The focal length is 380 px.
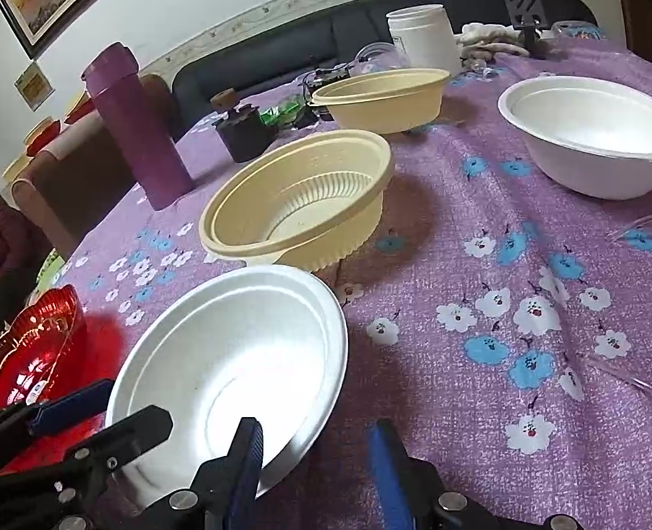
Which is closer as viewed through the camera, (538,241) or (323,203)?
(538,241)

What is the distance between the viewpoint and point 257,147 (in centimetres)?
46.3

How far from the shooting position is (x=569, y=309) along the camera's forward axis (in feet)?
0.55

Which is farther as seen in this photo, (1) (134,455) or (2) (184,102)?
(2) (184,102)

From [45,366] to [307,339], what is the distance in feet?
1.02

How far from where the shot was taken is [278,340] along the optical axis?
0.602ft

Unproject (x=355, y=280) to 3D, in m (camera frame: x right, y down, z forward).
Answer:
(0.019, 0.010, 0.239)

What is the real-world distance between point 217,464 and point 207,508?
18mm

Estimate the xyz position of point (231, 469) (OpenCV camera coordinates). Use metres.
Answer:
(-0.024, 0.051, 0.083)

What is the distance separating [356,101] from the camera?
31.9 centimetres

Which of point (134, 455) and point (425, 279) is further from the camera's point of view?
point (425, 279)

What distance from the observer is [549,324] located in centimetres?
15.4

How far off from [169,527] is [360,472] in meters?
0.10

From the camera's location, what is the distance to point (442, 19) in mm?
416

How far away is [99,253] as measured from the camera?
0.44 metres

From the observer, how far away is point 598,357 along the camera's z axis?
0.468 ft

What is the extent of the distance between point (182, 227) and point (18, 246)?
2.00 m

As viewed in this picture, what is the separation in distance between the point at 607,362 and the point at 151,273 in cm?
37.1

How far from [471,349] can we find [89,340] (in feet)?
1.07

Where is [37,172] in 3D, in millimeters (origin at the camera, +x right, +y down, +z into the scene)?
(-1058, -401, 1088)

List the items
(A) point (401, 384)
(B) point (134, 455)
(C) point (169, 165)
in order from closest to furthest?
(B) point (134, 455)
(A) point (401, 384)
(C) point (169, 165)

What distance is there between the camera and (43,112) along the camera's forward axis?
76.31 inches

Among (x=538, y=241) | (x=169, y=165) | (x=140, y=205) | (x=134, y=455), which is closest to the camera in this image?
(x=134, y=455)
